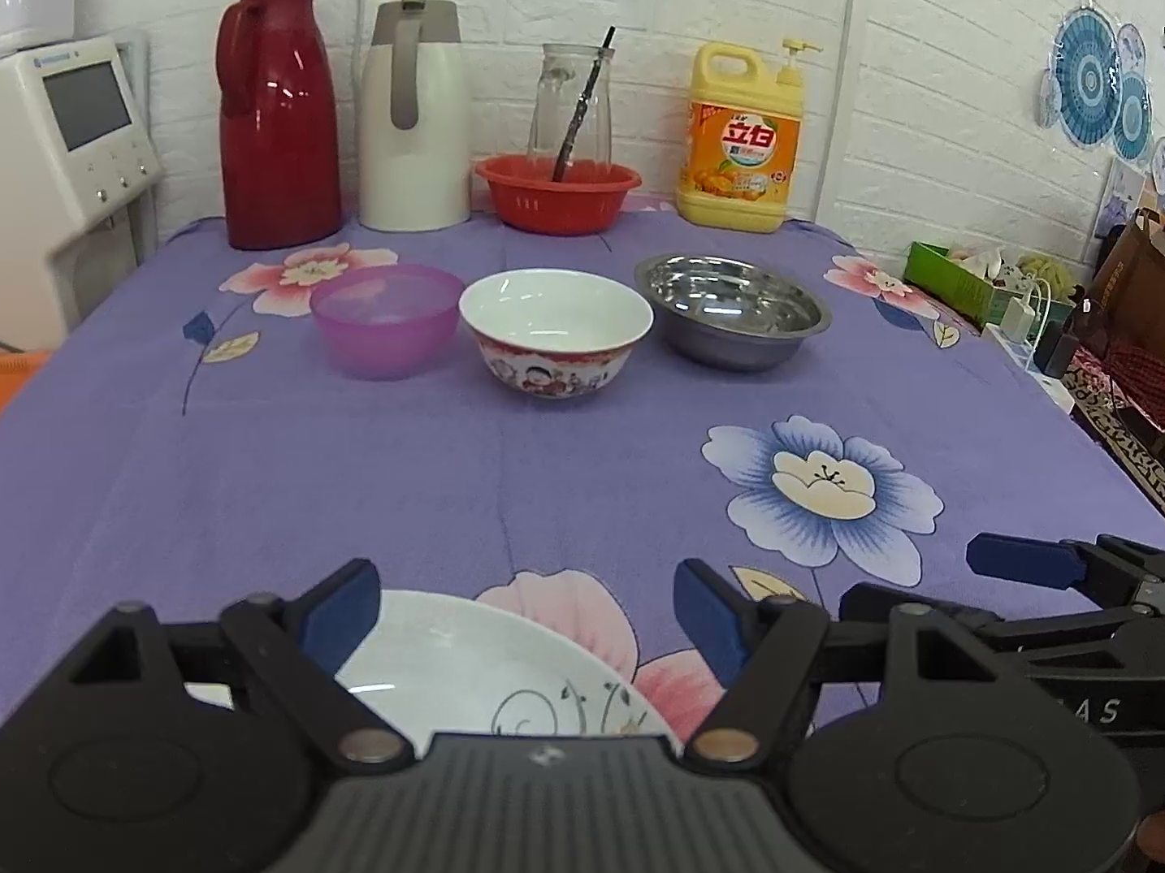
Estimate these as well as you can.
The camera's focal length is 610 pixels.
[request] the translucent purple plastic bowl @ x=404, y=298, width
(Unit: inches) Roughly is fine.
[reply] 3 in.
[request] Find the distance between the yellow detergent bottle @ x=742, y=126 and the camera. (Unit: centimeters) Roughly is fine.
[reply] 64 cm.
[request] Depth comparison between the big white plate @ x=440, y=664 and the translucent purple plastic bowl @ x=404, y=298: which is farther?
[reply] The translucent purple plastic bowl.
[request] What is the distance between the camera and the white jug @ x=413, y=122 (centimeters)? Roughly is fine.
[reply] 52 cm.
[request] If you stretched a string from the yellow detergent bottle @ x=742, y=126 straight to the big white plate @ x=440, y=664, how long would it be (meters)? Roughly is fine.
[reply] 0.68 m.
